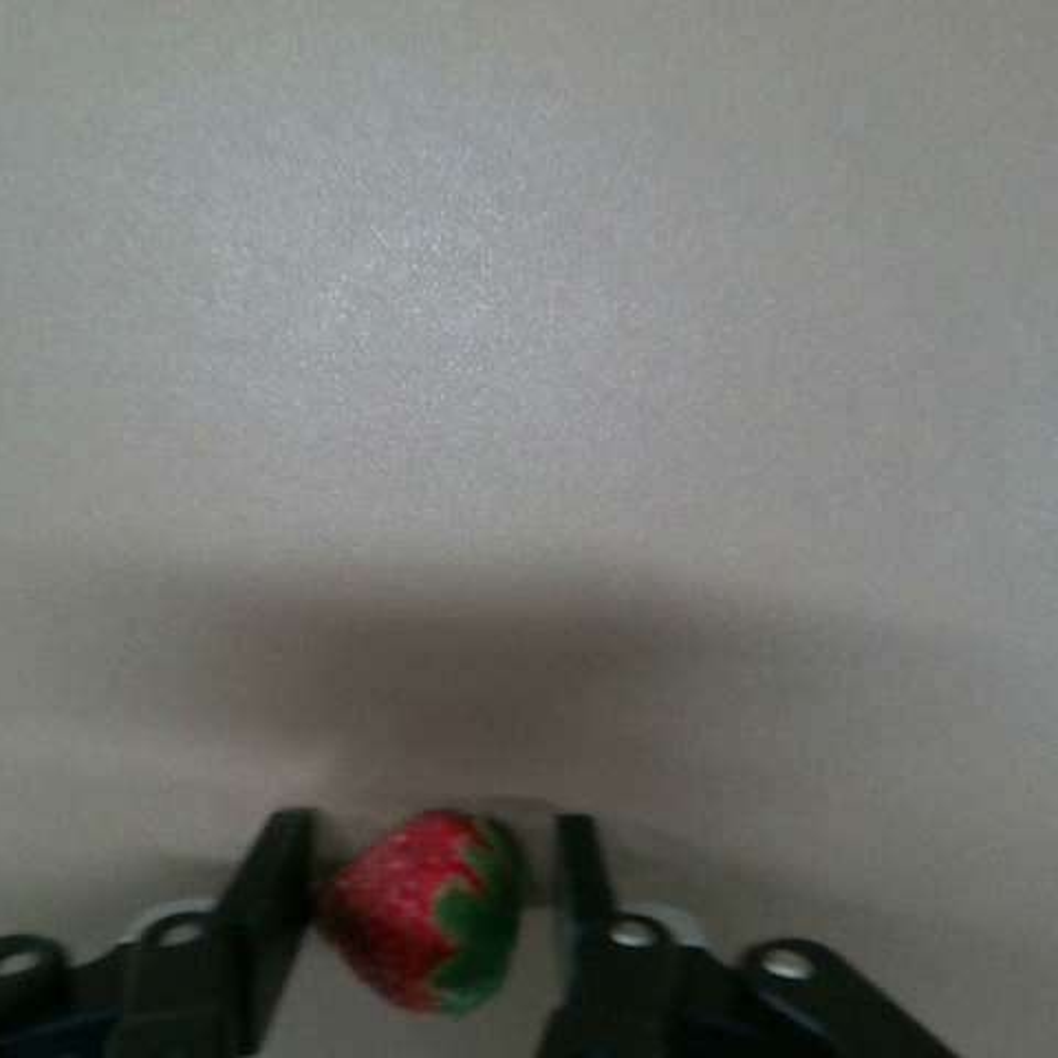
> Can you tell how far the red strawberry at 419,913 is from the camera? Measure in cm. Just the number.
13.5
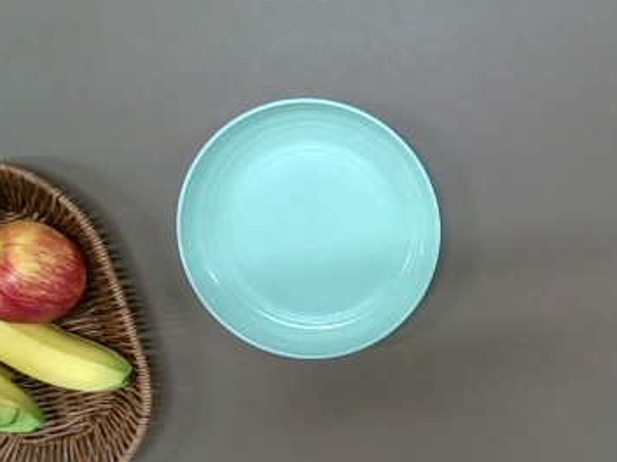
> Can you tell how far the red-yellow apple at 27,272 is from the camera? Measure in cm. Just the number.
46.2
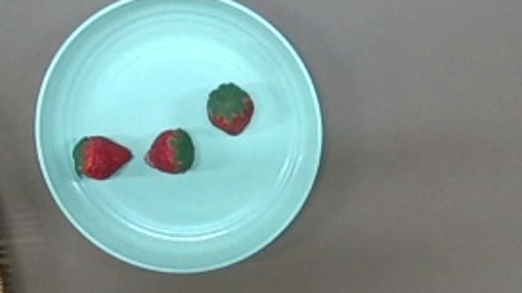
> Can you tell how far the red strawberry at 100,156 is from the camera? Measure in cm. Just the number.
50.9
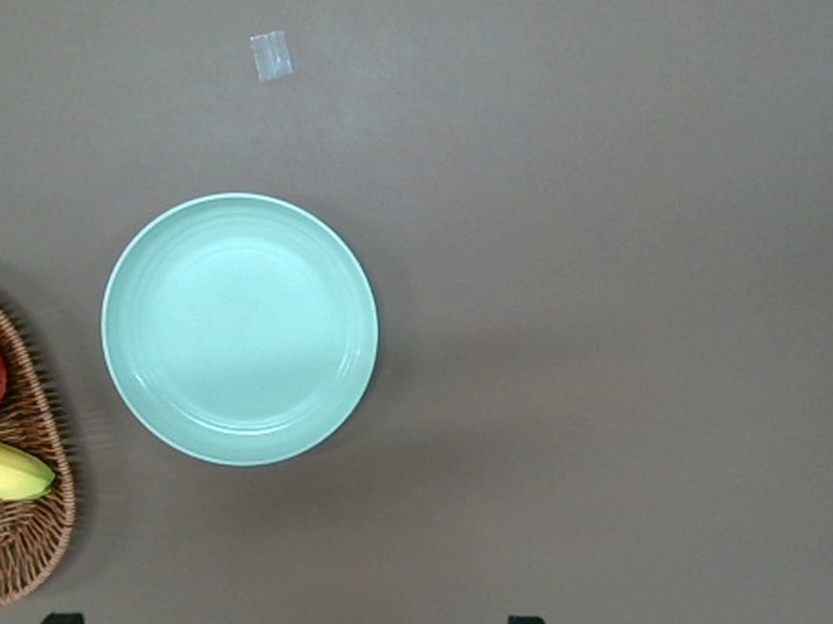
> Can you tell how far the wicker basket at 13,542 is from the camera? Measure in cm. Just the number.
55.1
